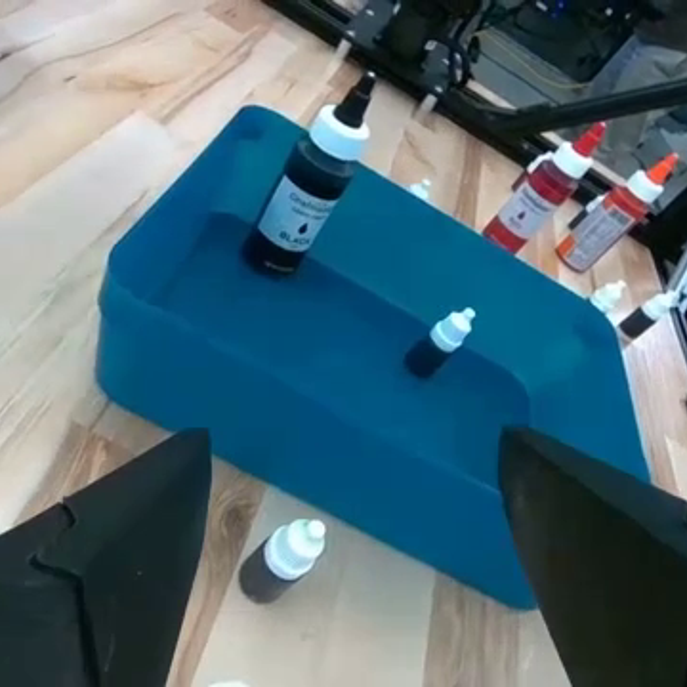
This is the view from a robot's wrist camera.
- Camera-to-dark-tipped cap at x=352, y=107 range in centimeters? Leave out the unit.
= 30.8
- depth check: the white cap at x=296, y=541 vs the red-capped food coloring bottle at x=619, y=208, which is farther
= red-capped food coloring bottle
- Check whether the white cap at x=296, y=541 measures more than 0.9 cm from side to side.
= Yes.
